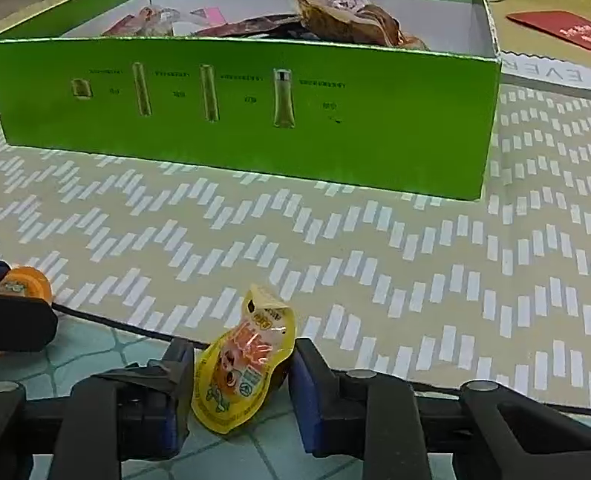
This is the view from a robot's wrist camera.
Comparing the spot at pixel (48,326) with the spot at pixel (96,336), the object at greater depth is the spot at pixel (96,336).
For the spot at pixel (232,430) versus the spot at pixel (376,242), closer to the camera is the spot at pixel (232,430).
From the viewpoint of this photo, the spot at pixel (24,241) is 23.4 centimetres away.
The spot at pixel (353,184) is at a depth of 26.3 centimetres.
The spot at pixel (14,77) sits 27.8 centimetres from the camera.
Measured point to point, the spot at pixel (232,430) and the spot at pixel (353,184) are 14.4 centimetres apart.
